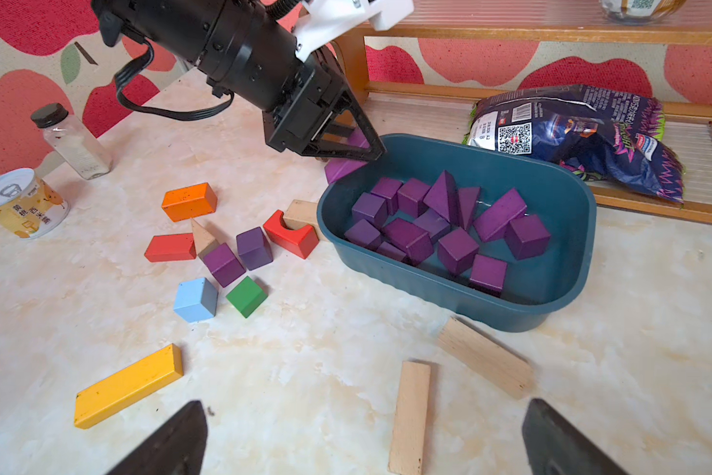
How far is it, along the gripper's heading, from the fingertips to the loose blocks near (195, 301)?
20.3 cm in the pointing direction.

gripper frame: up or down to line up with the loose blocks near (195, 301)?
Go down.

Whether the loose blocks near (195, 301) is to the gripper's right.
no

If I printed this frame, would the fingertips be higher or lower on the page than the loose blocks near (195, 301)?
In the frame, the fingertips appear lower than the loose blocks near (195, 301).

